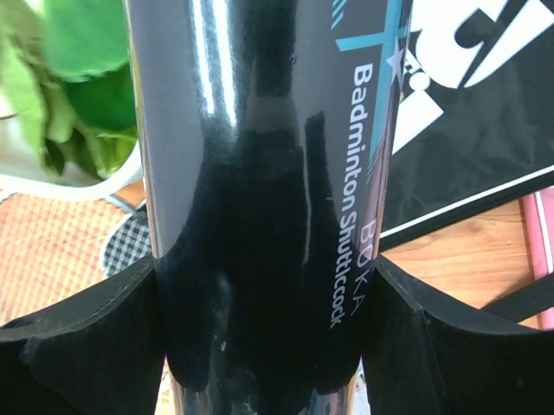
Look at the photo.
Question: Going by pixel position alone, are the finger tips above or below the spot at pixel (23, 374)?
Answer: Above.

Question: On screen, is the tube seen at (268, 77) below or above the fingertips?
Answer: Above.

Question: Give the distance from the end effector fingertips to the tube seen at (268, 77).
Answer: 9.0 centimeters.

